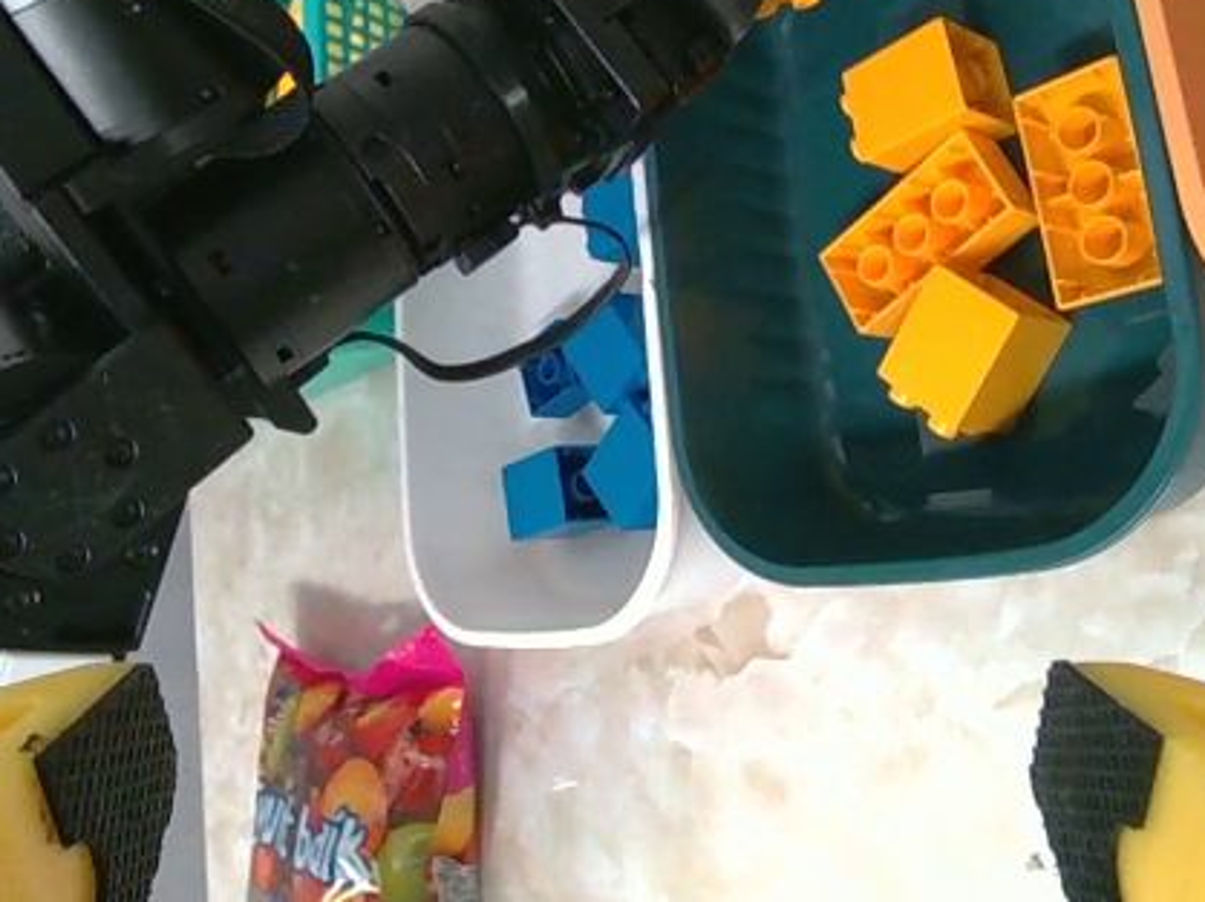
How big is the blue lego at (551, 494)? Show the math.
Actual size ≈ 3.3 cm
Edges: (545, 451), (558, 534)
Apparent size = √((558 − 545)² + (534 − 451)²) = 84 px
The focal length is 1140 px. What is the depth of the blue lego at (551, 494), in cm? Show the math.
Depth = focal length × actual size ÷ apparent size = 1140 × 3.3 ÷ 84 = 44.8 cm
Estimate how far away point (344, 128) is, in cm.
26.7
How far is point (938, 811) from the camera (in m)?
0.349
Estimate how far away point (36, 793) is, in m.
0.073
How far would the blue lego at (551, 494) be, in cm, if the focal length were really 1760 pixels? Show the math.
Depth = focal length × actual size ÷ apparent size = 1760 × 3.3 ÷ 84 = 69.1 cm
